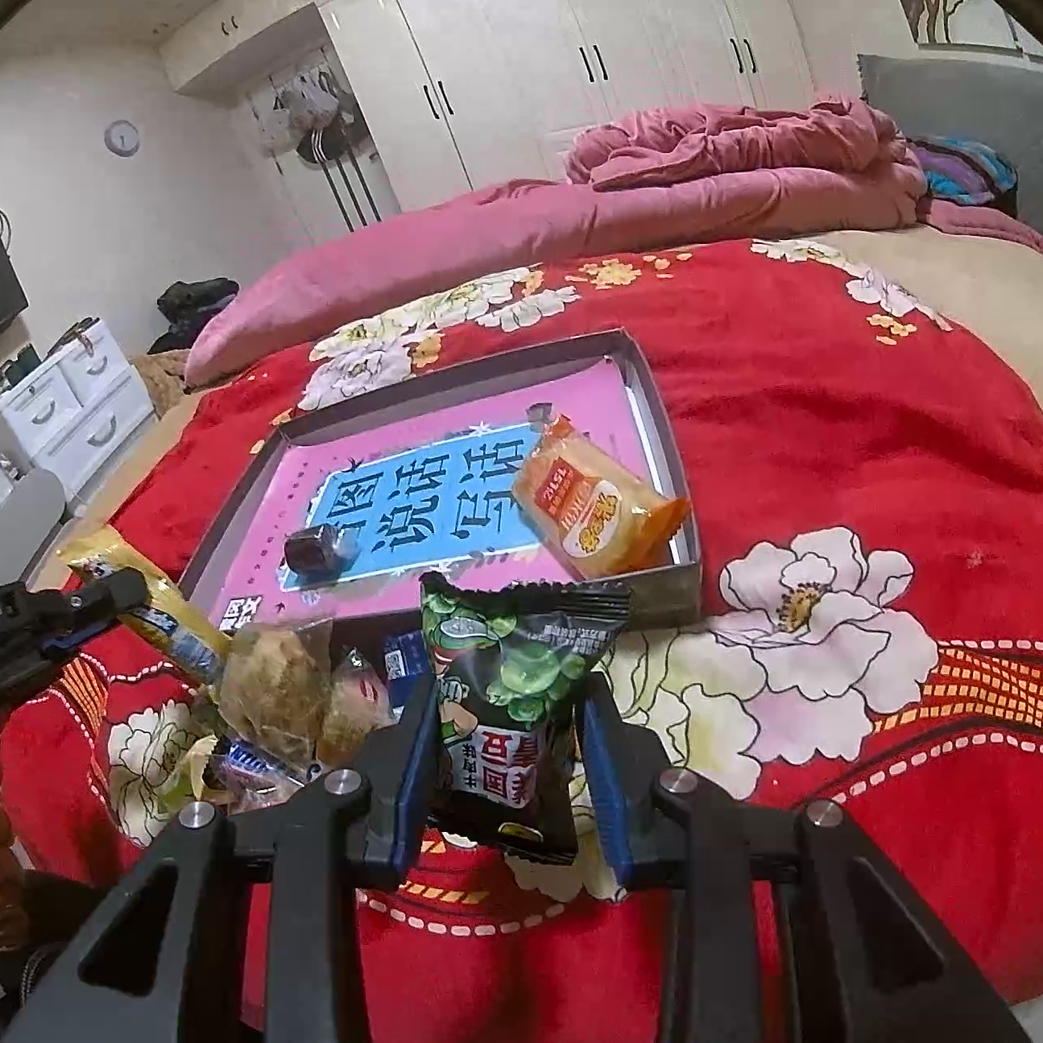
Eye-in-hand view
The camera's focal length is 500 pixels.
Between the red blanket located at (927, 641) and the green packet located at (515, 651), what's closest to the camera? The green packet
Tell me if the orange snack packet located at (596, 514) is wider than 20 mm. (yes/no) Yes
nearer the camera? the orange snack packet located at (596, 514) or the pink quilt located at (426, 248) The orange snack packet
